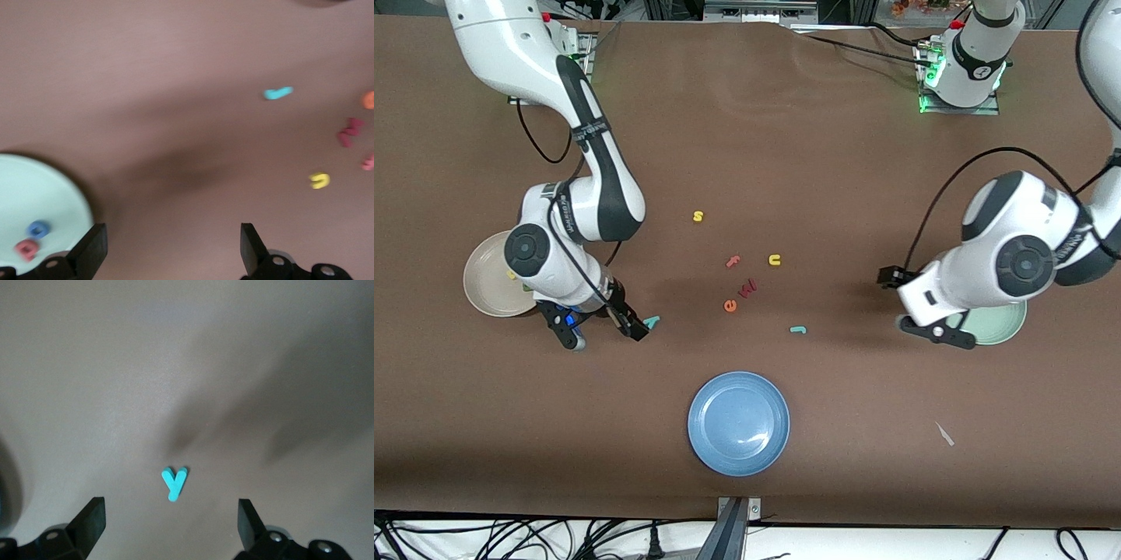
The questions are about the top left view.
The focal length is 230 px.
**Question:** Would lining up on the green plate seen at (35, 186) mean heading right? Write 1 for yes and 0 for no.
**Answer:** 0

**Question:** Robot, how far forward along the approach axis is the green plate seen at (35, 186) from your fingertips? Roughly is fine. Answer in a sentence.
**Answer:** In the pointing direction, the distance still to close between the jaws and the green plate seen at (35, 186) is 0.13 m.

